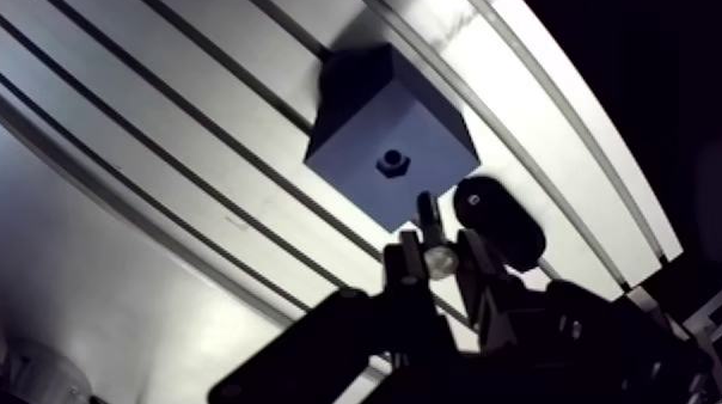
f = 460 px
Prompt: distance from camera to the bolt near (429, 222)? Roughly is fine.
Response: 7 inches.

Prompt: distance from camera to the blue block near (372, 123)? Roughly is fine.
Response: 10 inches.

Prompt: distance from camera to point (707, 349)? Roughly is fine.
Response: 76 inches.

